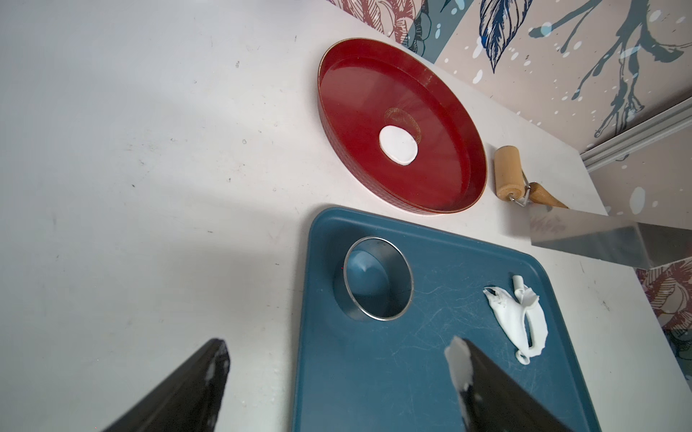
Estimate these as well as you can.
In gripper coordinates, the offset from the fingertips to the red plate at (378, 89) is 6.1 centimeters right, 7.5 centimeters up and 38.1 centimeters forward.
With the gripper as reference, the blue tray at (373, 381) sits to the right.
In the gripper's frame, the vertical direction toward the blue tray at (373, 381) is down.
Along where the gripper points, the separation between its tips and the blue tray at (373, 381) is 6.5 centimeters.
